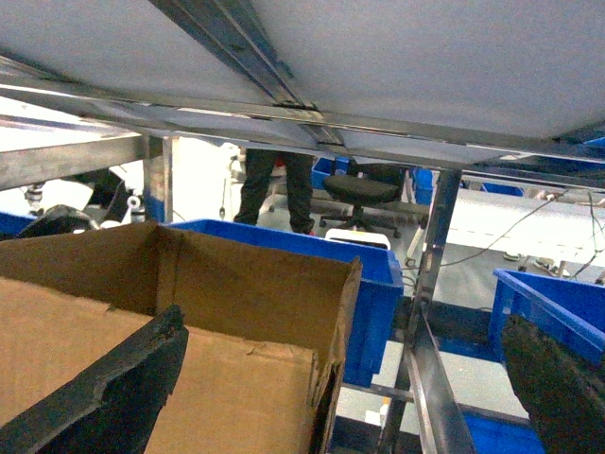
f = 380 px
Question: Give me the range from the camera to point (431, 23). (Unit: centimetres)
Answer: About 12.4 cm.

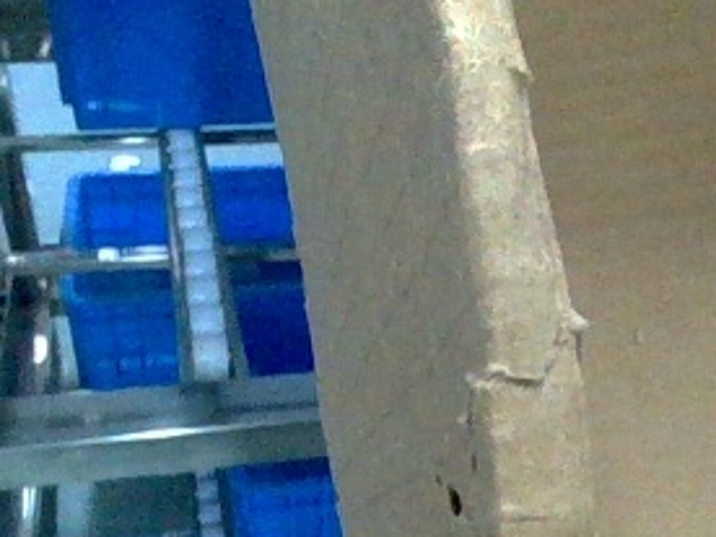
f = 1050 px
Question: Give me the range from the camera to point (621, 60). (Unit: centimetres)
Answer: About 29.5 cm.

